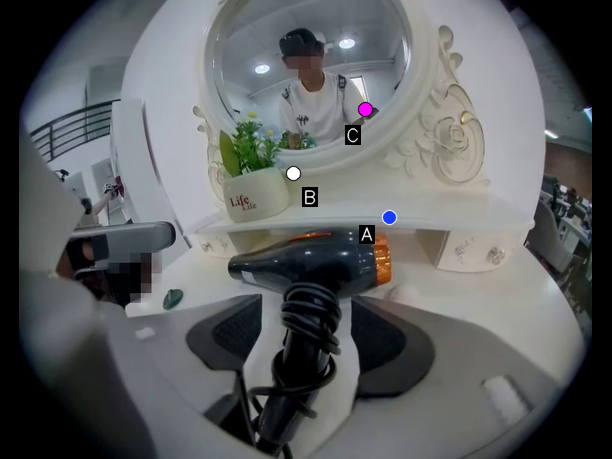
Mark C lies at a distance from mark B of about 18.4 centimetres.
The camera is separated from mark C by 18.1 centimetres.
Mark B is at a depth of 26.2 centimetres.
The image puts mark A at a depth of 14.5 centimetres.
